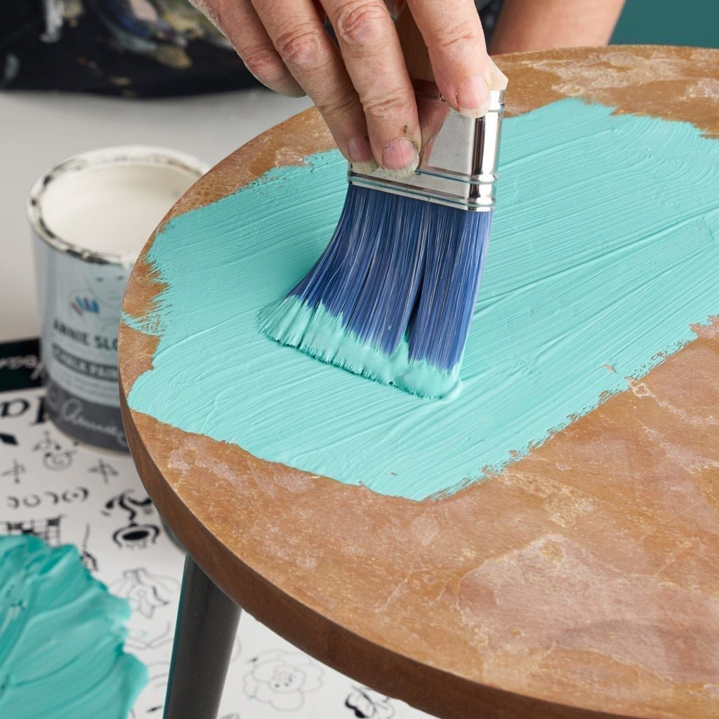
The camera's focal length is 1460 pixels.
Which is closest to the camera between the wooden brush handle @ (413, 48) and the paint can @ (94, 272)?
Answer: The wooden brush handle is the nearer one.
Please determine how far apart the paint brush @ (405, 251) and the metal ferrule @ (449, 157) are.
Answer: roughly 4.4 cm
Range to the paint can lid rim @ (98, 161)?
Answer: Approximately 80.3 cm.
How far is the metal ferrule @ (449, 157) from me, looking through this camera?
Answer: Roughly 51.9 cm.
Judging by depth only, is pixel (330, 536) nearer to the viewer than pixel (598, 69)?
Answer: yes
